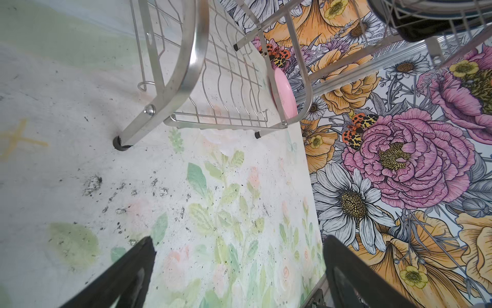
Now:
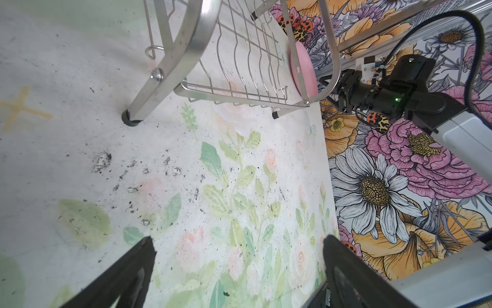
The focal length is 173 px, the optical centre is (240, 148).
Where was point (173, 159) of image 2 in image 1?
[160, 180]
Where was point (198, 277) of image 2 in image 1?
[183, 296]
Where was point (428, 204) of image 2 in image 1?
[399, 214]
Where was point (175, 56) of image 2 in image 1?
[167, 97]
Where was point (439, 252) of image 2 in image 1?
[413, 260]
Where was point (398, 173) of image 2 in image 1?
[372, 186]
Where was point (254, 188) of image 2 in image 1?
[238, 205]
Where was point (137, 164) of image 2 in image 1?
[126, 186]
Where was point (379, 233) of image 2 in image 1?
[359, 245]
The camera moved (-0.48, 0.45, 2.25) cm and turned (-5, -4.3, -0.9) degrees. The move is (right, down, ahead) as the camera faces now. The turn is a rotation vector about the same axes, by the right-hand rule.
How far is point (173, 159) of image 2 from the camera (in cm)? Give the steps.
Same point in image 1: (160, 180)
Lens distortion: small
With the camera's turn undone = (160, 180) rotated by (5, 4.3, 0.9) degrees = (176, 163)
Parallax in y = 163 - 159 = 4 px, too small to triangulate
Depth by eye: about 20.0 cm
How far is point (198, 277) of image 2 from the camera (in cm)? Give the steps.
Same point in image 1: (183, 296)
Lens distortion: small, but non-square pixels can throw off triangulation
Depth by eye: about 19.8 cm
